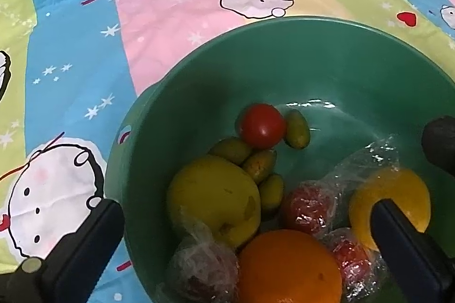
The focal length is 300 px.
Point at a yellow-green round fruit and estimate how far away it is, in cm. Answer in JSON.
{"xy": [213, 204], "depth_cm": 14.5}
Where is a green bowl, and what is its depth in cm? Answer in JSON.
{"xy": [298, 72], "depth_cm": 21.3}
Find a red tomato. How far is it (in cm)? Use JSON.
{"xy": [261, 125], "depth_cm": 20.5}
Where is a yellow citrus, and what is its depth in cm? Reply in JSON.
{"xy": [406, 191], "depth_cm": 15.1}
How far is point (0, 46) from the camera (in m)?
0.277
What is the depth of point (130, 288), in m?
0.160
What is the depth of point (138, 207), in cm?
12.9
